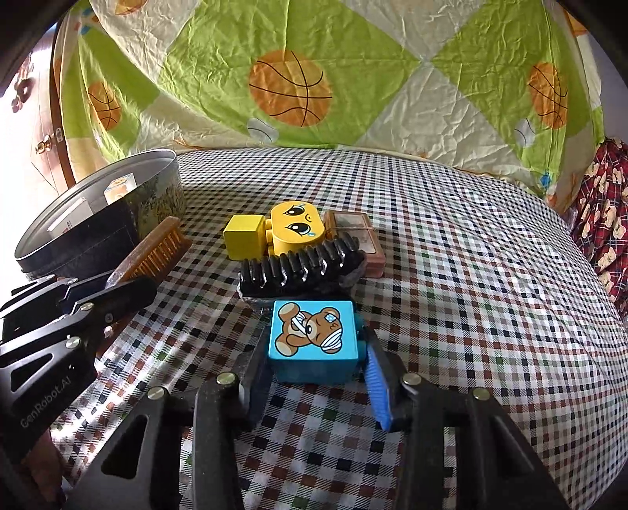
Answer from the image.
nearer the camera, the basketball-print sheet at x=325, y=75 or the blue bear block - the blue bear block
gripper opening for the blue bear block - 3.7 centimeters
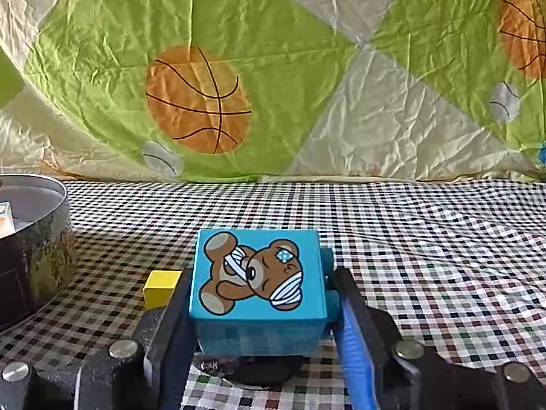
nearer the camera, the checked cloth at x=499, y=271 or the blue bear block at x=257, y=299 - the blue bear block
